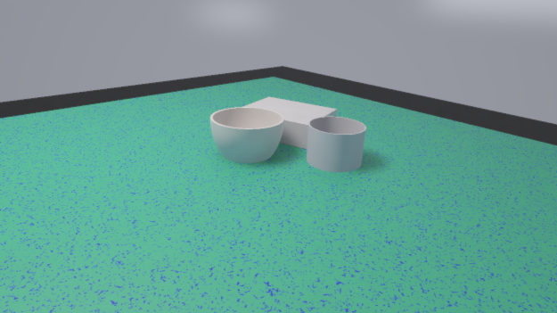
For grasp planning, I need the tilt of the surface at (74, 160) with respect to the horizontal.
0°.

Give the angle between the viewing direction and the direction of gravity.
67°.

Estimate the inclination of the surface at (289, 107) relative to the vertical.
90°.

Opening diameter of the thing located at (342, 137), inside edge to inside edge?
88 mm.

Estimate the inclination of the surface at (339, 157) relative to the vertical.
1°.

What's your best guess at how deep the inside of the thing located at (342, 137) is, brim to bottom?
60 mm.

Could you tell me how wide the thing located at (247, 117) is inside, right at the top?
112 mm.

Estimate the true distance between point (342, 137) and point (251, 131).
136 mm.

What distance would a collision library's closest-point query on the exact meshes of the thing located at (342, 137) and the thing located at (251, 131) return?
40 mm.

